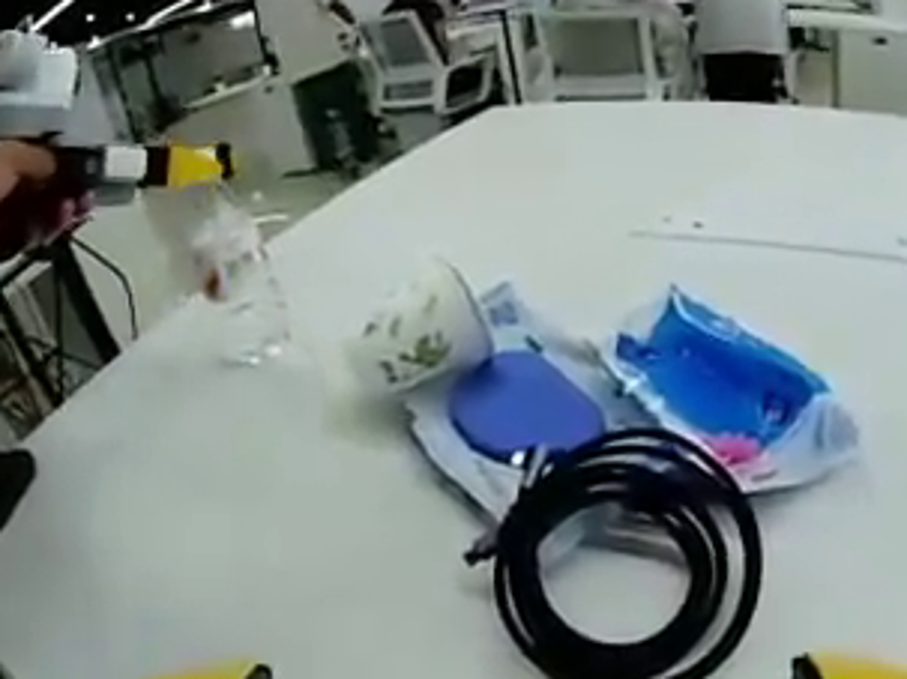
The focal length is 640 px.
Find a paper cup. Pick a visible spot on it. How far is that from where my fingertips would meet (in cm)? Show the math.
Where the fingertips would meet: at (581, 660), depth ~ 12.8 cm
Paper cup: at (429, 330), depth ~ 36.8 cm
Forward = object depth - fingertip depth = 36.8 - 12.8 = 24.0 cm
Right of the fingertips ~ -6.9 cm
Down from the fingertips ~ -9.8 cm
Distance = sqrt(forward**2 + right**2 + down**2) = sqrt(24.0**2 + (-6.9)**2 + (-9.8)**2) = 26.8 cm
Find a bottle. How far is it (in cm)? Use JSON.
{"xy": [228, 246], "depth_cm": 42.7}
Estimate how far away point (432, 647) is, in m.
0.26
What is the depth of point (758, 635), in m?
0.24
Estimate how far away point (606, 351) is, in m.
0.37
